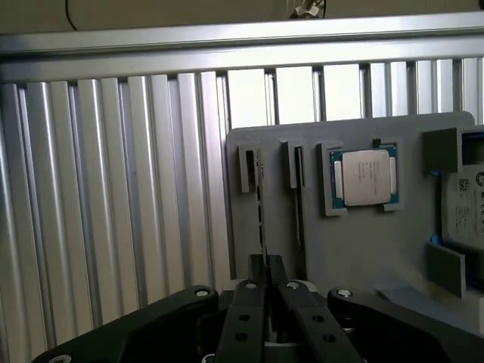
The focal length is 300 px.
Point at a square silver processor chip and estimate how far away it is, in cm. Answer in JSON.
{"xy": [367, 179], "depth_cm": 22.9}
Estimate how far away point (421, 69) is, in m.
0.248
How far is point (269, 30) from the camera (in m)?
0.240
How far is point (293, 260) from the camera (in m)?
0.244
